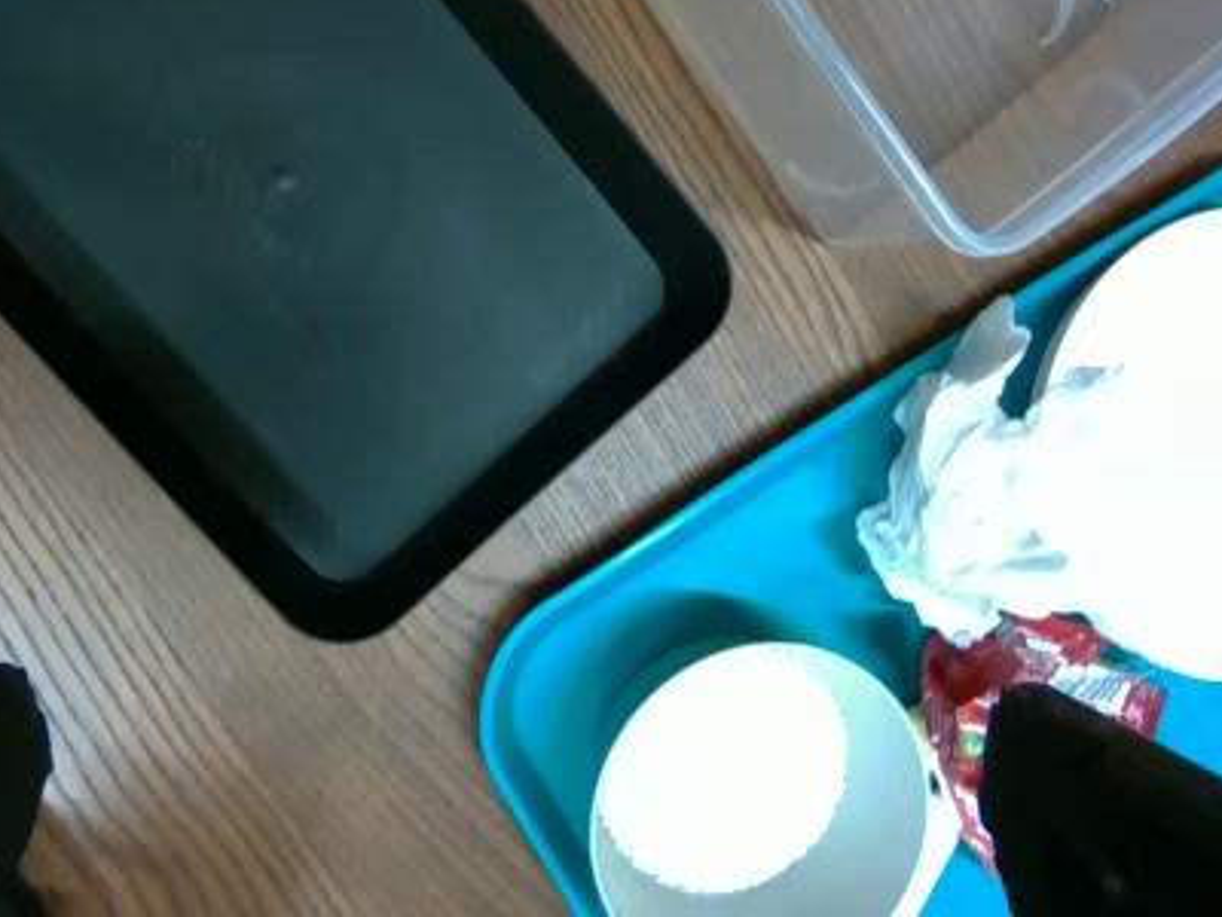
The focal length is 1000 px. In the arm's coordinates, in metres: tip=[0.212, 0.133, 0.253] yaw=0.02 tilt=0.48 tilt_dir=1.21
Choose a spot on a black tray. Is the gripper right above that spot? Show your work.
Black tray: at (413, 319)
Spot straight below the gripper: (376, 452)
Offset right in the image ≈ 0.013 m
Offset up in the image ≈ 0.047 m
Image right, in the arm's axes = (cos(yaw), sin(yaw)) = (cos(0.02), sin(0.02)) = (1.000, 0.020)
Image up, in the arm's axes = (-sin(yaw), cos(yaw)) = (-0.020, 1.000)
Move = offset right * image right + offset up * image up = 0.013 * (1.000, 0.020) + 0.047 * (-0.020, 1.000) = (0.012, 0.047) m
Goal = tip + move = (0.212, 0.133) + (0.012, 0.047) = (0.224, 0.180) m
Distance to move = sqrt(0.012^2 + 0.047^2) = 0.049 m
Lined up (within 0.02 m)? 0.049 >= 0.02, so no
